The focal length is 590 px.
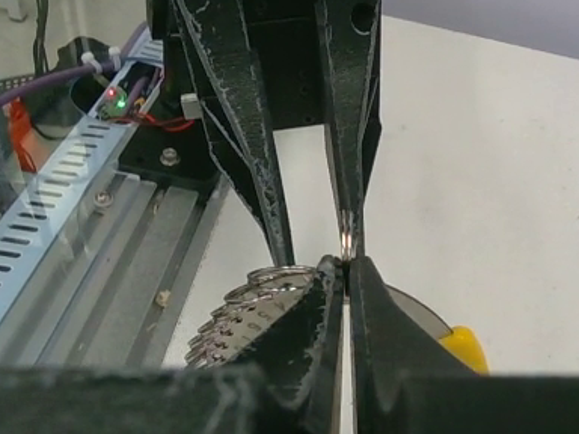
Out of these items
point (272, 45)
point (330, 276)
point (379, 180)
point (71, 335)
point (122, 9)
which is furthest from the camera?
point (122, 9)

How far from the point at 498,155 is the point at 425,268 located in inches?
6.38

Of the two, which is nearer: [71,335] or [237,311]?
[237,311]

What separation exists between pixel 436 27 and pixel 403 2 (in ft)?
0.23

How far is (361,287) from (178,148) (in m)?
0.35

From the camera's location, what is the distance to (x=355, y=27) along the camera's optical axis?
18.2cm

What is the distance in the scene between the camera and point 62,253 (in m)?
0.37

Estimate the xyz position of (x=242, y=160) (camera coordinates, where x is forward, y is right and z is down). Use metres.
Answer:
(0.216, -0.017, -0.021)

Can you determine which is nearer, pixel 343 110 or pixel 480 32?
pixel 343 110

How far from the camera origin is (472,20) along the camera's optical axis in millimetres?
698

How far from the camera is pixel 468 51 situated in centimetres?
62.3

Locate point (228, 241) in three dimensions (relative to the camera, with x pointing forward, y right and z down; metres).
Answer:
(0.391, -0.039, 0.016)

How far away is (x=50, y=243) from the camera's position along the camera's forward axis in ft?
1.24

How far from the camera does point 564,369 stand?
344 mm

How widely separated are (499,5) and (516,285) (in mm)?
433

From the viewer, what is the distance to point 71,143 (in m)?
0.45

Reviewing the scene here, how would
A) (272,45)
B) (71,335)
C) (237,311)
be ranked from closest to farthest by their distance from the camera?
1. (237,311)
2. (272,45)
3. (71,335)

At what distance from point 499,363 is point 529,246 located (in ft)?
0.37

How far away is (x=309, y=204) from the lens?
1.392 feet

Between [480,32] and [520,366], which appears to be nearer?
[520,366]

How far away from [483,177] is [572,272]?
108 millimetres

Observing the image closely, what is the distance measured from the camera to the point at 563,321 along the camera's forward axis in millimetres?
371

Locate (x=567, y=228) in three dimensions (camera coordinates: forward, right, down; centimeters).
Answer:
(43.6, 21.6, 0.9)
